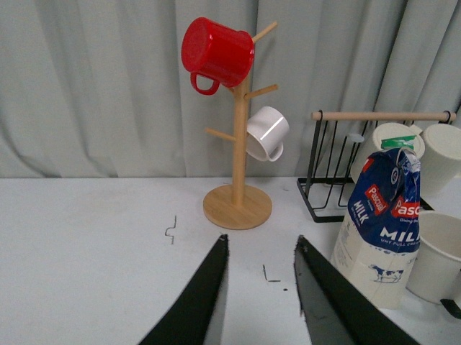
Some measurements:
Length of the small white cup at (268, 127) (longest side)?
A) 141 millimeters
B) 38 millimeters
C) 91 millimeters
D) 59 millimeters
C
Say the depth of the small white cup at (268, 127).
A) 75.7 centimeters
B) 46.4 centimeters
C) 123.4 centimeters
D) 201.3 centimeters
B
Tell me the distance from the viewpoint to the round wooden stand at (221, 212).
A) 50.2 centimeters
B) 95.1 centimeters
A
